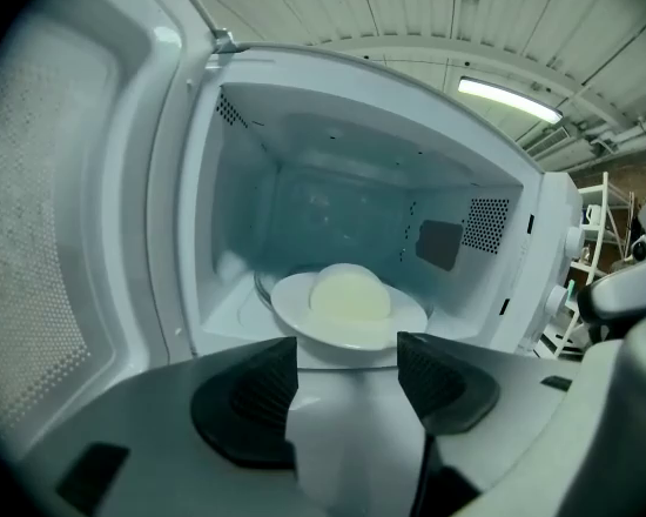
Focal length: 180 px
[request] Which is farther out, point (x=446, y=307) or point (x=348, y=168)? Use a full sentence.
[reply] Looking at point (x=446, y=307) and point (x=348, y=168), the one further back is point (x=348, y=168).
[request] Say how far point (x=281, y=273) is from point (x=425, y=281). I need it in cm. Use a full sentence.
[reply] Measured point to point, point (x=281, y=273) and point (x=425, y=281) are 22.7 cm apart.
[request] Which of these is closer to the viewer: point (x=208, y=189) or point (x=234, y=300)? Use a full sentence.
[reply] Between point (x=208, y=189) and point (x=234, y=300), the one closer to the camera is point (x=208, y=189).
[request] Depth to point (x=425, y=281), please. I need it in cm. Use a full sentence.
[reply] Relative to the camera, point (x=425, y=281) sits at a depth of 25.9 cm.
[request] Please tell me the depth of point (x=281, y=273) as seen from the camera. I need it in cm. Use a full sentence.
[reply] From the viewpoint of this photo, point (x=281, y=273) is 24.9 cm away.
